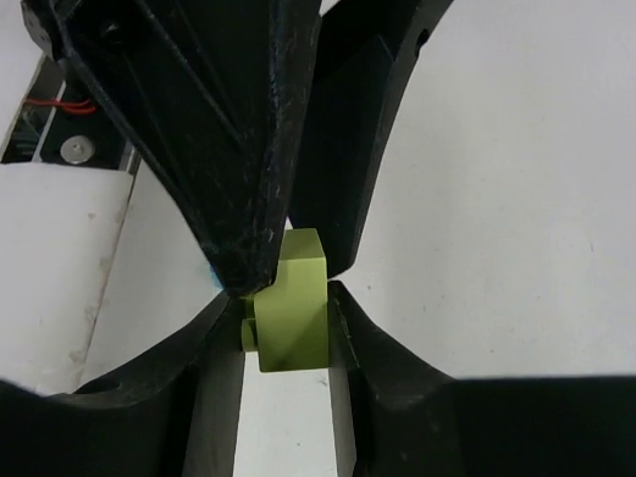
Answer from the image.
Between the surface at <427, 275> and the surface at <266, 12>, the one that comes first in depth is the surface at <266, 12>.
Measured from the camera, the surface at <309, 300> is 13 cm away.
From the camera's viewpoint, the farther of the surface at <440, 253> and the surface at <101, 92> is the surface at <440, 253>.
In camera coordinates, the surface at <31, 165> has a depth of 42 cm.
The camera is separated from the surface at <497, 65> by 54 cm.
